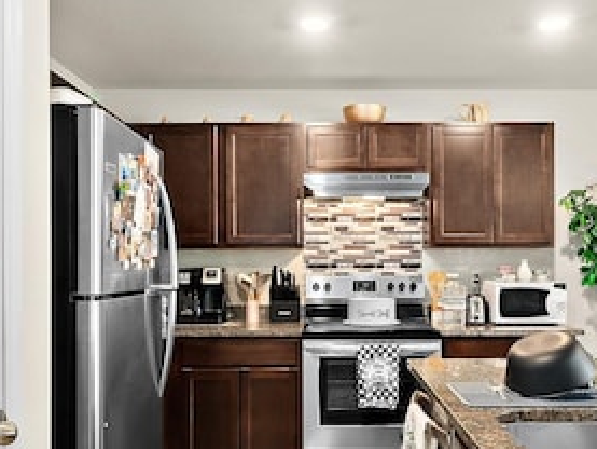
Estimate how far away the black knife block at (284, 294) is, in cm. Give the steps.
Edges: (284, 268), (284, 322)
True size ≈ 33.6 cm
Size in pixels = 322 − 268 = 54 px
Focal length ≈ 750 px
Distance = focal length × true size / size in pixels = 750 × 33.6 / 54 = 466.7 cm
